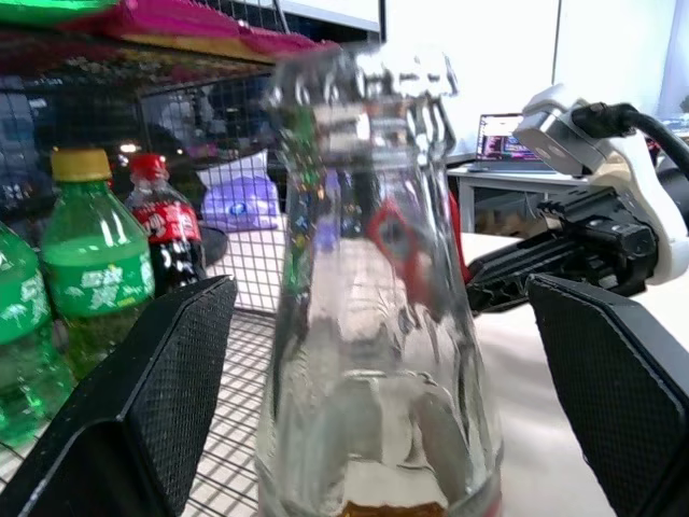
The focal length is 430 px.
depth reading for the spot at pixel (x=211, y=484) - 20.7 cm
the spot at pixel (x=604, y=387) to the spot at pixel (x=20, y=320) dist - 28.2 cm
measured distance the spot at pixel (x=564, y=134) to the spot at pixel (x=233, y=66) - 20.9 cm
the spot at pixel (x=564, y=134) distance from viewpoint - 19.0 cm
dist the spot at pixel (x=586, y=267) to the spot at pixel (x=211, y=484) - 20.9 cm
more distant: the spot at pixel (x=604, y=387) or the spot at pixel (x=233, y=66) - the spot at pixel (x=233, y=66)
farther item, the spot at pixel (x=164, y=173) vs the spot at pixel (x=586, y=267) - the spot at pixel (x=164, y=173)
